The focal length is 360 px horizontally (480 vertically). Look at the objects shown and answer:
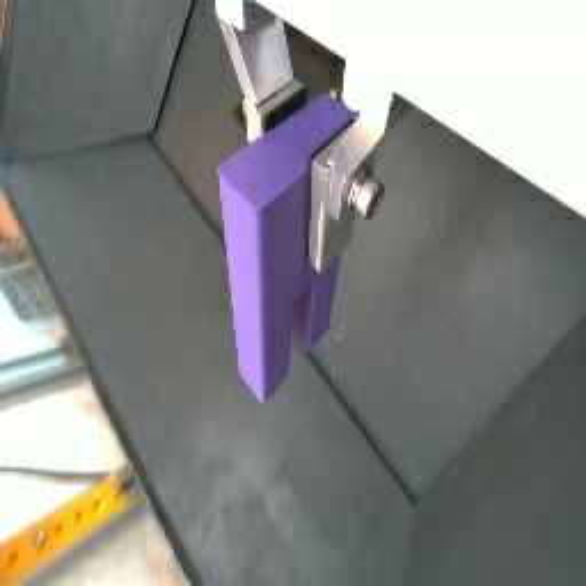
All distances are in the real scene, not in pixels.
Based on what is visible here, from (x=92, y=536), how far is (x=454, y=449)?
410 mm

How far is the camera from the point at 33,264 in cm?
53.3

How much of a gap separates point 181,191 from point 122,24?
0.185 m

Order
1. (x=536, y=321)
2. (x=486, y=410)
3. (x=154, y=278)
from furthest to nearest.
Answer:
(x=154, y=278) > (x=486, y=410) > (x=536, y=321)

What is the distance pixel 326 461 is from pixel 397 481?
0.076m

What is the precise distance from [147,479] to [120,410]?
67 mm

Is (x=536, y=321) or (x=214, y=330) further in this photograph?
(x=214, y=330)

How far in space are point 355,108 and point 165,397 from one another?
0.361 metres

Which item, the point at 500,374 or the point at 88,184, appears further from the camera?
the point at 88,184

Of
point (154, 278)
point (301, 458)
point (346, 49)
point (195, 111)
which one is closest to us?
point (346, 49)

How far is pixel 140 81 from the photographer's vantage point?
0.518 m

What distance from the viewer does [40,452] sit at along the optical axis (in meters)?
0.440

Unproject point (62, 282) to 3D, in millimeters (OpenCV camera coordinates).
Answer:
(-298, -10, 472)

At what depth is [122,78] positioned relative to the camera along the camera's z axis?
1.692 feet

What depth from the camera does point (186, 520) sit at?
36.9 centimetres

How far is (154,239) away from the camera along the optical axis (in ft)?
1.612

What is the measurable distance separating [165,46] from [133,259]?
9.10 inches

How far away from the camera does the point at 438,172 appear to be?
0.335 meters

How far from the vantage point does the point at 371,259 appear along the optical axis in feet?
1.240

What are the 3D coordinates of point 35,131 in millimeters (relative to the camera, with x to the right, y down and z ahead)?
(-382, -185, 539)

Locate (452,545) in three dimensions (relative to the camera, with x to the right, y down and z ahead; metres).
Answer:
(0.146, 0.167, 0.312)

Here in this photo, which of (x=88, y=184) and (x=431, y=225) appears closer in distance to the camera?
(x=431, y=225)

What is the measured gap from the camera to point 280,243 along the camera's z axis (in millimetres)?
125
